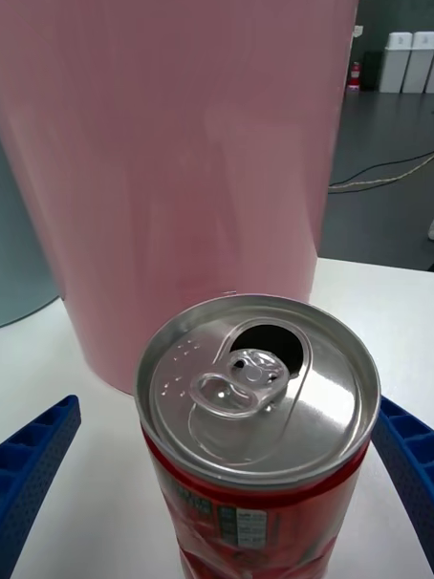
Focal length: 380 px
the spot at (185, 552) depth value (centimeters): 10.2
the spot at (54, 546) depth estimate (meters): 0.144
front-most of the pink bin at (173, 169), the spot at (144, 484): pink bin at (173, 169)
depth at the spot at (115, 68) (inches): 4.1
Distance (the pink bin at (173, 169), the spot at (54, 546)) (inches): 5.9
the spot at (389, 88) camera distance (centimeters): 546.1
